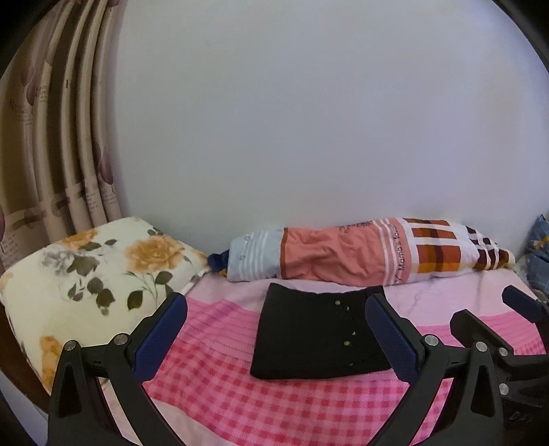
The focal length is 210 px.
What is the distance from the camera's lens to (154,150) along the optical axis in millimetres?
646

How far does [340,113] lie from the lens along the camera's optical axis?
1.631ft

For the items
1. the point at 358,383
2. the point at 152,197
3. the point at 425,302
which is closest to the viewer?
the point at 358,383

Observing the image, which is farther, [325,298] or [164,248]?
[164,248]

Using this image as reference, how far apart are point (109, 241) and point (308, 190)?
0.610 meters

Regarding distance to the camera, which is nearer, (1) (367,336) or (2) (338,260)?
(1) (367,336)

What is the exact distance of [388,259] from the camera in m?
0.481

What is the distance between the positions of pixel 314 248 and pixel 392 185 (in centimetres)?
30.5

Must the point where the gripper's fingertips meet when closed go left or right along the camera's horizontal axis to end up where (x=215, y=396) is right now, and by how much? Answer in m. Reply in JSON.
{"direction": "left", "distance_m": 0.099}

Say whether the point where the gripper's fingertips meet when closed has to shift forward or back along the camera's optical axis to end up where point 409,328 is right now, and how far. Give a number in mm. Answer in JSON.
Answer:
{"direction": "back", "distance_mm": 59}

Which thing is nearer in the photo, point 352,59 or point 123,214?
point 352,59

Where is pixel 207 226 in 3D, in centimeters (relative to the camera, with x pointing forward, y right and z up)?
(72.8, -24.2, 1.7)

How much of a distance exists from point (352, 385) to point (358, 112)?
63.8cm

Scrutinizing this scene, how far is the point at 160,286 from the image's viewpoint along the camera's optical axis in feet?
1.428

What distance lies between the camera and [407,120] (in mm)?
456

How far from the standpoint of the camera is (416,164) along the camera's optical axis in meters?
0.501

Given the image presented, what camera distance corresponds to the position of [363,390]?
0.253 metres

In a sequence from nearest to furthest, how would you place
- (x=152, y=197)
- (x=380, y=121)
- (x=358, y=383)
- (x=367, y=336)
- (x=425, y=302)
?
1. (x=358, y=383)
2. (x=367, y=336)
3. (x=425, y=302)
4. (x=380, y=121)
5. (x=152, y=197)

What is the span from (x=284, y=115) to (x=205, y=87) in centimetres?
28.1

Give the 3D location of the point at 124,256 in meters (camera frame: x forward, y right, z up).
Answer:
(0.453, -0.399, -0.066)

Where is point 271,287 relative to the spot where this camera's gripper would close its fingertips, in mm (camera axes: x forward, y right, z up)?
(347, -8, -95)

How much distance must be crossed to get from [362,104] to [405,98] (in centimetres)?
14.2

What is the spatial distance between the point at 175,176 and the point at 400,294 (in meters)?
0.793

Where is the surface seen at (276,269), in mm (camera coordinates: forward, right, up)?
(537, 5, -98)

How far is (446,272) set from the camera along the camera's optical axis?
45.3 cm

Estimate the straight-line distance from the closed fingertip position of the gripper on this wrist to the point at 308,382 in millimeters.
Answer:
276

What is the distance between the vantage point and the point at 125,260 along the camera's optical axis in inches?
17.49
